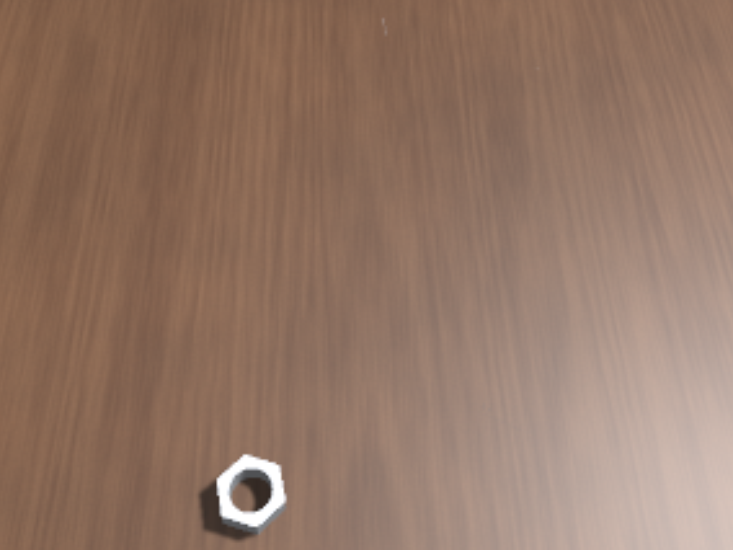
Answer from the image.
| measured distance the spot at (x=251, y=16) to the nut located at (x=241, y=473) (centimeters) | 14 |
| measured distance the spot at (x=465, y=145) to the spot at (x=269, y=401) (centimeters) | 9 |
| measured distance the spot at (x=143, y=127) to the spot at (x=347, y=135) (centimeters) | 5 |
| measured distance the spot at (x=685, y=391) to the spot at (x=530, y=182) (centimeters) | 7 |
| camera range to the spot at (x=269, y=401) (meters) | 0.19 |
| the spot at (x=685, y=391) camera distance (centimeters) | 20 |
